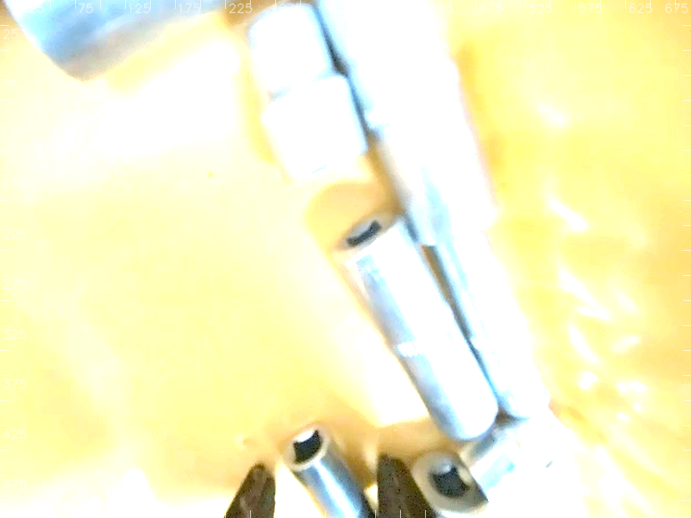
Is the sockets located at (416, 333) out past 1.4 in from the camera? Yep
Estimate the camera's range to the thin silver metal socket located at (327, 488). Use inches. 3.4
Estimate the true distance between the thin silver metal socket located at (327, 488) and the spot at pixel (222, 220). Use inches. 2.4
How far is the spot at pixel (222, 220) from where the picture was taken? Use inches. 2.9
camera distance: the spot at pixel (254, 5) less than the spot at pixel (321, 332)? Yep
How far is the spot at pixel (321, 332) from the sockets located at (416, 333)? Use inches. 0.8
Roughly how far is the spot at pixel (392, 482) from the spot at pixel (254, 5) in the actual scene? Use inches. 3.6
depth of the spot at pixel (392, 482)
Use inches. 3.3
